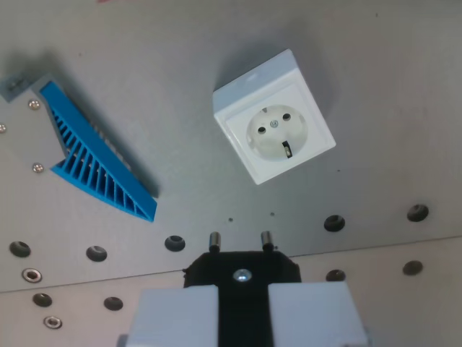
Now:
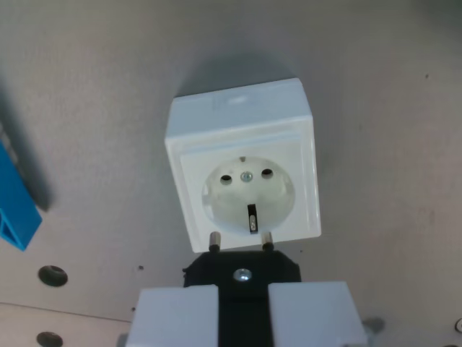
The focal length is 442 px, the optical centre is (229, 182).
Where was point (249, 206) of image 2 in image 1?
[283, 143]
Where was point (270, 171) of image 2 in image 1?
[288, 115]
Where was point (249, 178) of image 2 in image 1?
[276, 124]
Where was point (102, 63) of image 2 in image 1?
[162, 86]
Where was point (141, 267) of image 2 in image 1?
[231, 219]
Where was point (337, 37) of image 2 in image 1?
[303, 12]
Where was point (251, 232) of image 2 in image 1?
[288, 157]
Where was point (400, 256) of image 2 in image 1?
[415, 150]
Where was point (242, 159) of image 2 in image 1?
[265, 110]
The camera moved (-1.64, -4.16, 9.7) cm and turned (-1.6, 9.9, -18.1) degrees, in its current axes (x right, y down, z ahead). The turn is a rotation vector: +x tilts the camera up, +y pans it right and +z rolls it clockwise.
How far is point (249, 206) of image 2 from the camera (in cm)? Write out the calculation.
Match in image 1: (283, 143)
Lens distortion: small
Without the rotation = (283, 143) rotated by (1.6, -9.9, 18.1) degrees = (219, 138)
Parallax in y = 138 − 206 = -68 px
Pixels from centre = 138 − 182 = -44 px
Depth = (focal length × move down − pixels from centre × move ahead) / parallax = (442 × (-4.16) − (-44) × 9.7) / (-68) = (-1838.72 − (-426.8)) / (-68) = -1411.92 / (-68) = 20.8 cm
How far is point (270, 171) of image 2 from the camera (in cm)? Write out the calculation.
Match in image 1: (288, 115)
Lens distortion: small
Without the rotation = (288, 115) rotated by (1.6, -9.9, 18.1) degrees = (232, 113)
Parallax in y = 113 − 171 = -58 px
Pixels from centre = 113 − 182 = -69 px
Depth = (focal length × move down − pixels from centre × move ahead) / parallax = (442 × (-4.16) − (-69) × 9.7) / (-58) = (-1838.72 − (-669.3)) / (-58) = -1169.42 / (-58) = 20.2 cm
